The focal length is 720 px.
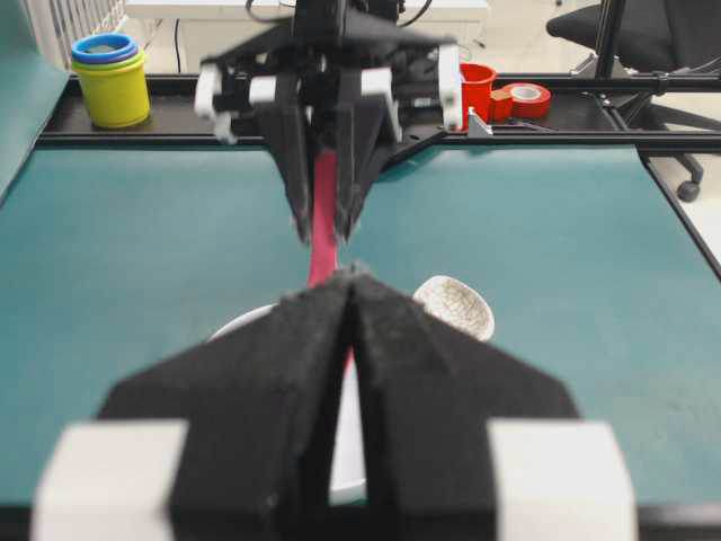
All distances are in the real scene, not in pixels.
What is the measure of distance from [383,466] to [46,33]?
946mm

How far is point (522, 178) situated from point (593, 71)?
0.335m

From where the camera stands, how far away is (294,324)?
0.087 m

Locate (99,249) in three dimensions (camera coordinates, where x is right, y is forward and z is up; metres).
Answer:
(-0.224, 0.648, 0.014)

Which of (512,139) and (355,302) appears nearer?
(355,302)

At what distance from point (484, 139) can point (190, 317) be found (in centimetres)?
40.5

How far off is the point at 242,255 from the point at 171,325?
10.3cm

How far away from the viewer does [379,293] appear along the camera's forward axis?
0.337ft

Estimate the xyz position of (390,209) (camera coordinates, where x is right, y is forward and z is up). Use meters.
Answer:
(0.042, 0.701, 0.055)

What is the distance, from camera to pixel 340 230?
12.78 inches

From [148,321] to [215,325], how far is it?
0.055 m

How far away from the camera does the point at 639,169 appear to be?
76.4cm

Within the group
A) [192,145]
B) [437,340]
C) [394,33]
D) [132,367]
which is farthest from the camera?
[192,145]

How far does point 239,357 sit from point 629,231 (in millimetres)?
660

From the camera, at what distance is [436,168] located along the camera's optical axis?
2.516 ft

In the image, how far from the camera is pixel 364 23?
35.9 cm

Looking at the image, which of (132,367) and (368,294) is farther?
(132,367)

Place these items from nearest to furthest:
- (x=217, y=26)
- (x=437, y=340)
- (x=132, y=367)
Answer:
(x=437, y=340)
(x=132, y=367)
(x=217, y=26)

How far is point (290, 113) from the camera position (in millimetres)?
331

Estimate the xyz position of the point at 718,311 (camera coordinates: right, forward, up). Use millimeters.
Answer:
(302, 582, -38)

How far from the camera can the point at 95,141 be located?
0.802m

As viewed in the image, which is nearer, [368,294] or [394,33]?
[368,294]

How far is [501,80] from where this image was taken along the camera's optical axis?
950 millimetres
